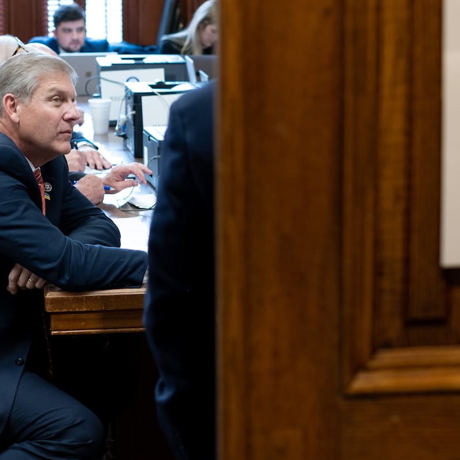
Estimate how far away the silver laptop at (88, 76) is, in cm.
611.7
